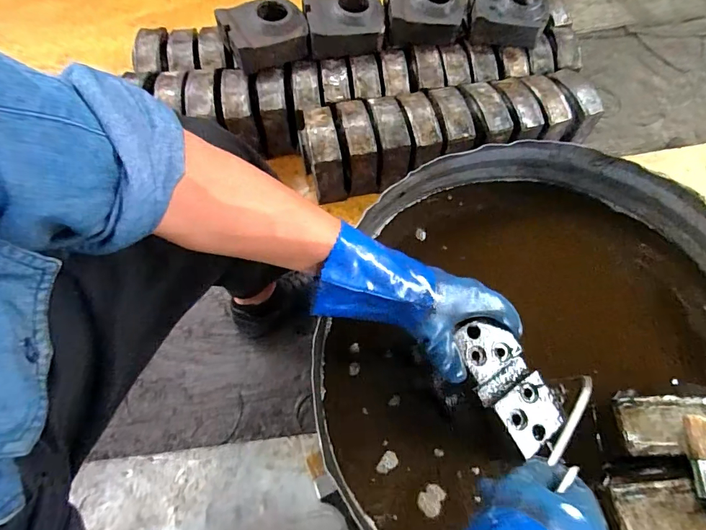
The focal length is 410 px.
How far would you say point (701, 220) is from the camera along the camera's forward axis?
1.772ft

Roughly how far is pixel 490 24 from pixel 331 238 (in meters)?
0.89

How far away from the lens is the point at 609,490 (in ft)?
1.39

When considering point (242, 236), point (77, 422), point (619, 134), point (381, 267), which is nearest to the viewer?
point (242, 236)

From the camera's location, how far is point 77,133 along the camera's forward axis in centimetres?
26.5

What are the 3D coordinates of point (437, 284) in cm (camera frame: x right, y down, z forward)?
(9.1, 2.0, 43.7)

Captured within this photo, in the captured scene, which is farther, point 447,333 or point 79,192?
point 447,333

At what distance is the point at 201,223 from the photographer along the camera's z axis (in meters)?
0.35

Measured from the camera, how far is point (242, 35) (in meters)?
0.94

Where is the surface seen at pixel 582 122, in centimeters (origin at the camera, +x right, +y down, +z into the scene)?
(56.9, -35.4, 97.4)

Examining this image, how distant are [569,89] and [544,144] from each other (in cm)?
54.4

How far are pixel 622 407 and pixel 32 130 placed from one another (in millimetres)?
580

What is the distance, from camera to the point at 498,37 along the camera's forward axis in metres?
1.00

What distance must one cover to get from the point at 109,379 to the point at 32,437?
0.650 ft

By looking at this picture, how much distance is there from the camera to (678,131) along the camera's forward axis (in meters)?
1.14

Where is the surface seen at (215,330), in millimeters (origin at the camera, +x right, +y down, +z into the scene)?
(-290, 137, 900)

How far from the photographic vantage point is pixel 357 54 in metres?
1.02

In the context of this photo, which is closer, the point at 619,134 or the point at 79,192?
the point at 79,192

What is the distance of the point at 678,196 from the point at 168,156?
635 millimetres

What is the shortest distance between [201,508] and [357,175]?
72.1 cm

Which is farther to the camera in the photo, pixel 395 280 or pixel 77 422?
pixel 77 422

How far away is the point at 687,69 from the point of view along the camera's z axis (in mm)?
1249

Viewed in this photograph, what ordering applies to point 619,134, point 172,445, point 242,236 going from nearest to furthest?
point 242,236 < point 172,445 < point 619,134
